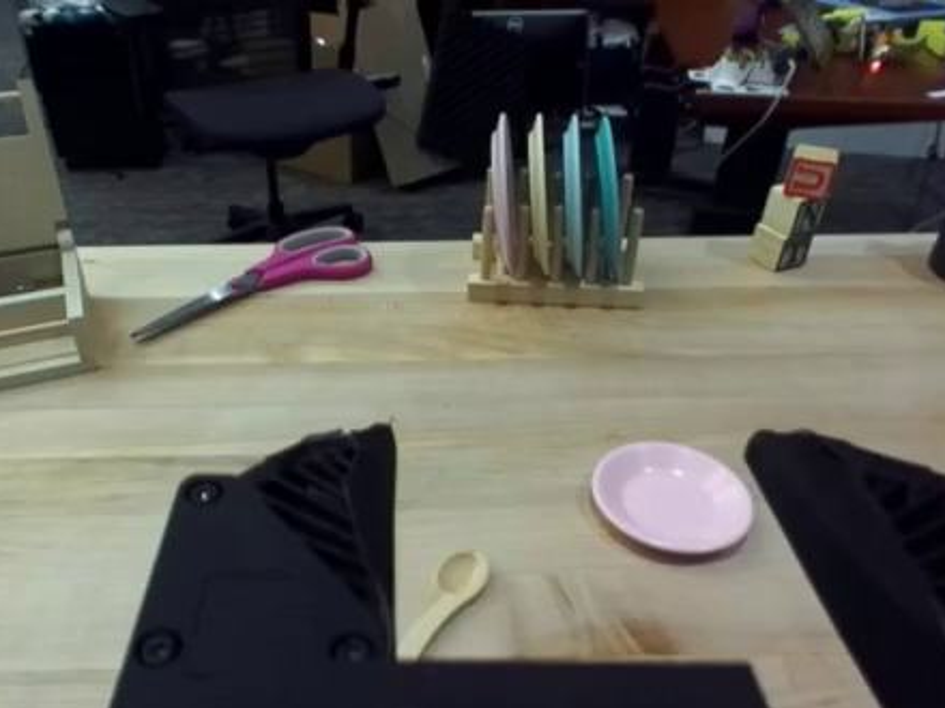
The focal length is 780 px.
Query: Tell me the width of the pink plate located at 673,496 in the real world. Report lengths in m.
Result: 0.078 m
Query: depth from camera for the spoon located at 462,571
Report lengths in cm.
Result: 37.5 cm
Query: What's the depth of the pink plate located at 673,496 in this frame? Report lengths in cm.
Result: 40.7 cm
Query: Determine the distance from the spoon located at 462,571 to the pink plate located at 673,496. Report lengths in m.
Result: 0.121 m
